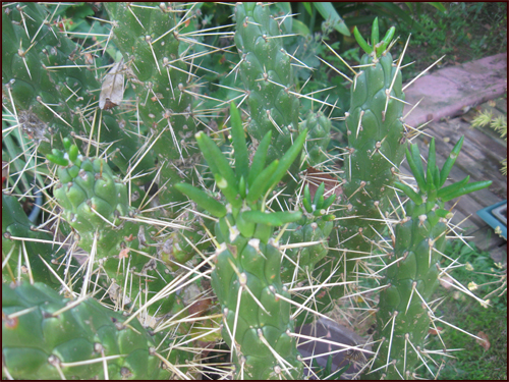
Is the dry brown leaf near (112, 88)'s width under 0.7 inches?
Nope
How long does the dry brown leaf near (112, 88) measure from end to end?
Approx. 2.6 inches
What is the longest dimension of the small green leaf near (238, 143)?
Approx. 2.3 inches
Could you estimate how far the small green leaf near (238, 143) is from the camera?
Approx. 15.7 inches
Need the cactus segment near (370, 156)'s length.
Approx. 11.5 inches
